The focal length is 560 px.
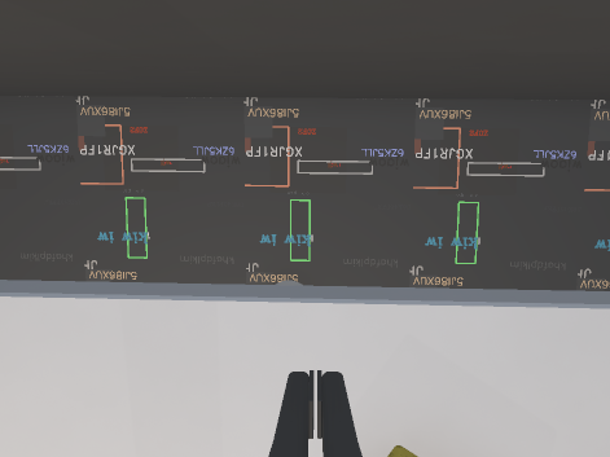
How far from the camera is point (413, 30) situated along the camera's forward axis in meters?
0.277

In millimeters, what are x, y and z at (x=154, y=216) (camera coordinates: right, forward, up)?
(-290, 1080, 23)

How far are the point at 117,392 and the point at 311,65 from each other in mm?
283

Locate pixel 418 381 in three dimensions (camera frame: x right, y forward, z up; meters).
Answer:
(0.068, 0.333, -0.091)

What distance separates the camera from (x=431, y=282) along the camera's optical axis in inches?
42.28

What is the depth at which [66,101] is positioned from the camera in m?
1.048

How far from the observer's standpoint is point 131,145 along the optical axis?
3.467ft

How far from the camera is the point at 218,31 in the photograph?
28.9 cm

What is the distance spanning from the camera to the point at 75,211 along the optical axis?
108.7cm

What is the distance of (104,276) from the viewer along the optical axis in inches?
43.65

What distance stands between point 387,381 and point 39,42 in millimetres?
293

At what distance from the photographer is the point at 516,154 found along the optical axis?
102.0 centimetres

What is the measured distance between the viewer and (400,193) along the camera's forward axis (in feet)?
3.429

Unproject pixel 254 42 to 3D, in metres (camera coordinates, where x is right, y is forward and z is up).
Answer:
(-0.030, 0.324, 0.110)

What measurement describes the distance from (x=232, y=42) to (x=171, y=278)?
83.4 cm
